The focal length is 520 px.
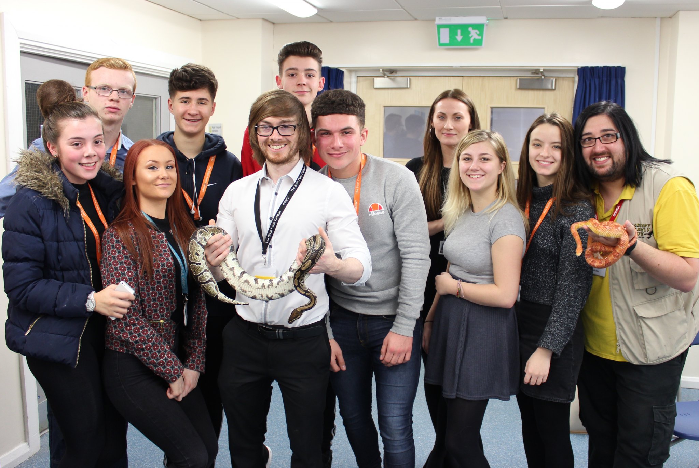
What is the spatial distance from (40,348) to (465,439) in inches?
75.5

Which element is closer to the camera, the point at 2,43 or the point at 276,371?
the point at 276,371

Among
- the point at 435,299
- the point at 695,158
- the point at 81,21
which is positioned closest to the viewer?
the point at 435,299

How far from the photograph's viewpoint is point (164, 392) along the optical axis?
2385mm

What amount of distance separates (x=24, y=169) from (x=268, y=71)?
14.4 feet

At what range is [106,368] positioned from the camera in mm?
2324

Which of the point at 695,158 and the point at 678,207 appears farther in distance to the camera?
the point at 695,158

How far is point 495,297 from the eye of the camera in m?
2.41

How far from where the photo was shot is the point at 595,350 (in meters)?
2.52

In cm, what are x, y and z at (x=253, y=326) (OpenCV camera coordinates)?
(-43, 42, 237)

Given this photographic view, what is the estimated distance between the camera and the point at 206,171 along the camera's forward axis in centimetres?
289

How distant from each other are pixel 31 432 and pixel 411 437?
9.45 ft

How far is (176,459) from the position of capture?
7.72 feet

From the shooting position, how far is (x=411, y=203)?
2543 millimetres

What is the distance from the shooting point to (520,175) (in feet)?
8.97

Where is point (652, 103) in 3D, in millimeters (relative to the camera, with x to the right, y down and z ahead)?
(3258, -1402, 5637)

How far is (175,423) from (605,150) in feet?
7.62

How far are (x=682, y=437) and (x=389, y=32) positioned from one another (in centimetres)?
495

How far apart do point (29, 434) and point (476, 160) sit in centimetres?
367

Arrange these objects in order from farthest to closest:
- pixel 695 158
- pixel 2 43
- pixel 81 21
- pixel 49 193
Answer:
pixel 695 158
pixel 81 21
pixel 2 43
pixel 49 193

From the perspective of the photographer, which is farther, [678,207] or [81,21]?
[81,21]

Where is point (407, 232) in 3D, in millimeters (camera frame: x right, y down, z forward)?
(279, -8, 2537)

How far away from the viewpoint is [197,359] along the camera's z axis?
2560 millimetres
